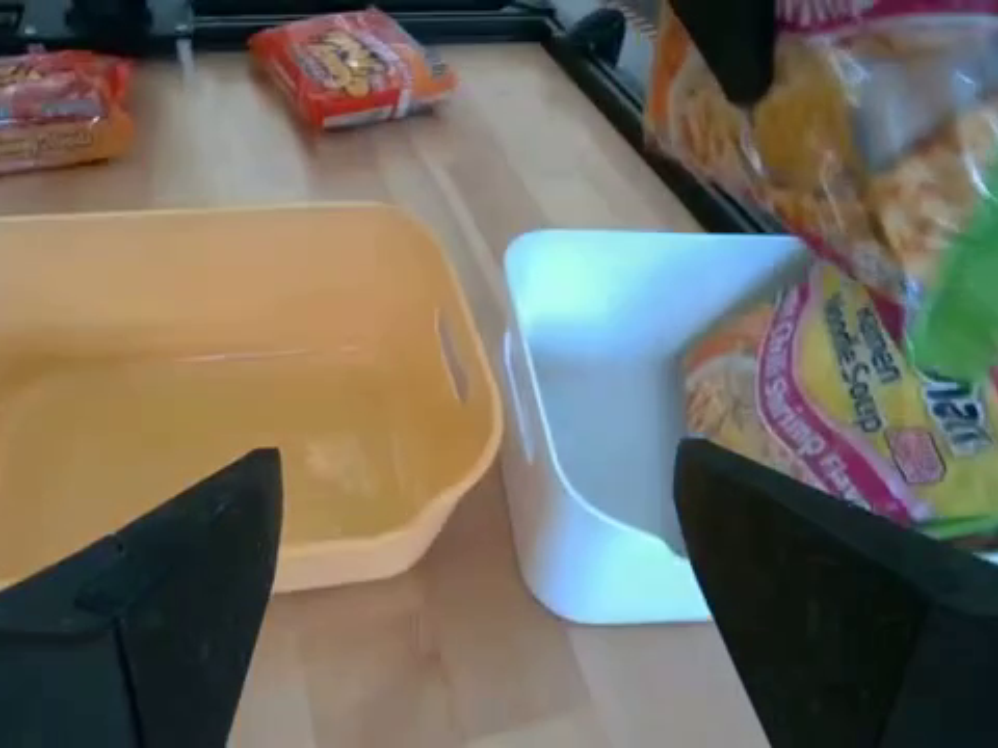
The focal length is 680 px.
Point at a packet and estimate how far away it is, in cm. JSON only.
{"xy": [354, 71], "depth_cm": 47.1}
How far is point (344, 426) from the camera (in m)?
0.301
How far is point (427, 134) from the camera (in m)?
0.489
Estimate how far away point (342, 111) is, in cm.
46.1
